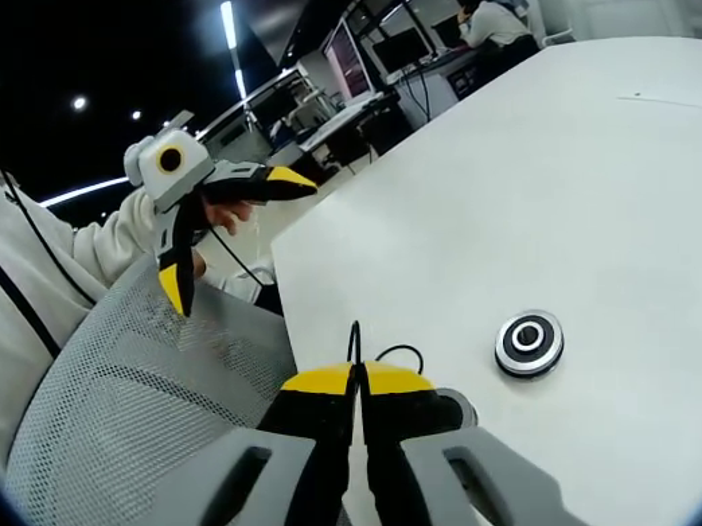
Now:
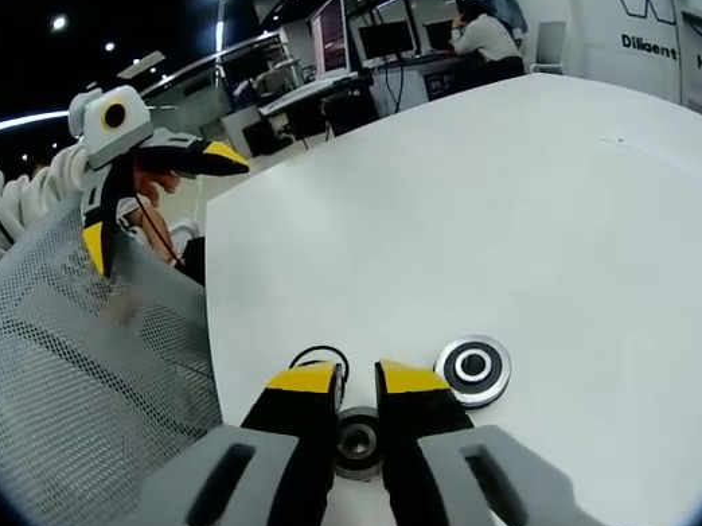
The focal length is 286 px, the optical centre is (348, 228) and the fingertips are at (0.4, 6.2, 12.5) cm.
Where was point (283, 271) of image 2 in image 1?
[354, 288]
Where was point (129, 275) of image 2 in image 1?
[212, 315]
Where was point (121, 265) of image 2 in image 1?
[202, 307]
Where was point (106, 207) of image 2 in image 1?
[180, 248]
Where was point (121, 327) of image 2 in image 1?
[216, 362]
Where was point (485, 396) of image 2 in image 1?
[540, 362]
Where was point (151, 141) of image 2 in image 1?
[214, 176]
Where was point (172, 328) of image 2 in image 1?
[262, 358]
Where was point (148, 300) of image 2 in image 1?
[236, 336]
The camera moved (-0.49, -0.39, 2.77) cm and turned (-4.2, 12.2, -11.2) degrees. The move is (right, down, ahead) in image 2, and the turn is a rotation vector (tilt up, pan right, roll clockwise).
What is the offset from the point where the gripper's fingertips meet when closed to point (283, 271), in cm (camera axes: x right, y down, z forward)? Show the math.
Same point in image 1: (354, 288)
Lens distortion: small
Without the rotation = (354, 288) rotated by (4.2, -12.2, 11.2) degrees = (283, 262)
Parallax in y = 262 − 271 = -9 px, too small to triangulate
Depth ≈ 27.2 cm
Right of the camera ≈ -6.3 cm
Down from the camera ≈ 4.2 cm
Offset = (right, down, depth) − fingertips = (-6.3, 4.2, 27.2) − (0.4, 6.2, 12.5) = (-6.7, -2.0, 14.7) cm
Is that point where the fingertips would close? no
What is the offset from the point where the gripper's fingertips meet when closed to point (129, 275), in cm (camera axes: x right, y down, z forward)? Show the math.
Same point in image 1: (212, 315)
Lens distortion: too large to triangulate
Depth ≈ 20.9 cm
Right of the camera ≈ -20.6 cm
Down from the camera ≈ 4.4 cm
Offset = (right, down, depth) − fingertips = (-20.6, 4.4, 20.9) − (0.4, 6.2, 12.5) = (-21.0, -1.8, 8.4) cm
Is that point where the fingertips would close? no
